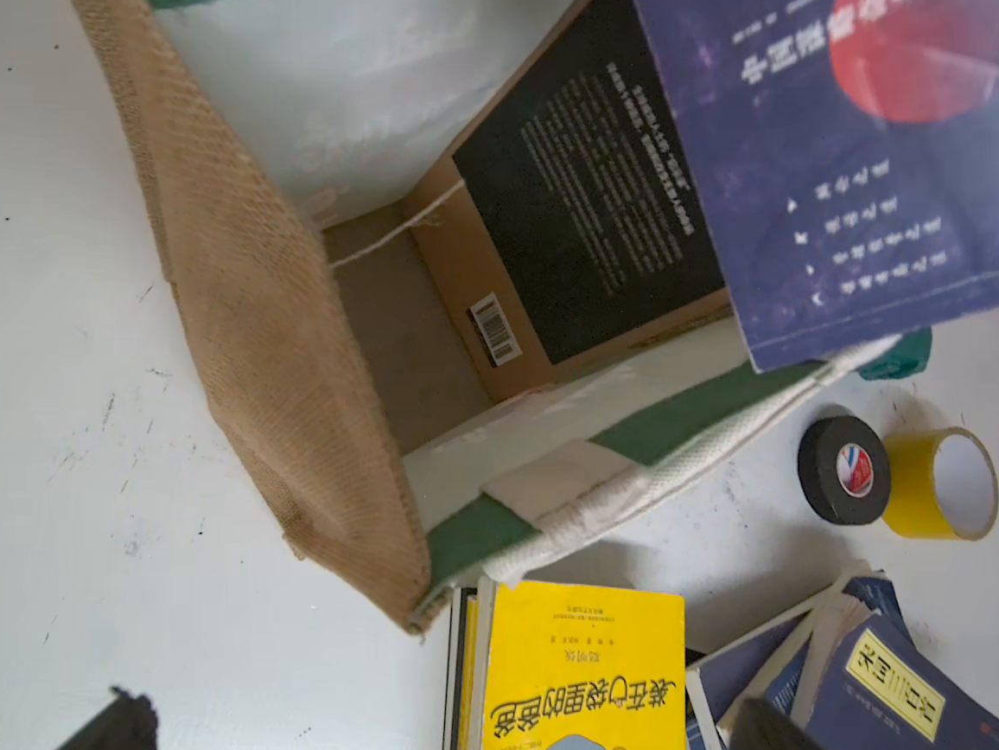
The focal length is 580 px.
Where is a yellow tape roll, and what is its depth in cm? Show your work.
Position in the image: (944, 498)
Edges: (893, 482), (996, 485)
Apparent size = sqrt((996 - 893)**2 + (485 - 482)**2) = 103 px
True size ~ 9.2 cm
Distance from the camera = focal length * true size / apparent size = 580 * 9.2 / 103 = 51.8 cm
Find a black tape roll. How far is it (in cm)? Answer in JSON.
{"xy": [840, 451], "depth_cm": 48.7}
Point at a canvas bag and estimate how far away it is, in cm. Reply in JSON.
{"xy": [247, 271], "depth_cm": 16.0}
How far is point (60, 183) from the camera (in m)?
0.341
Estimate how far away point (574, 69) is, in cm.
25.9
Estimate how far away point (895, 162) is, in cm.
12.2
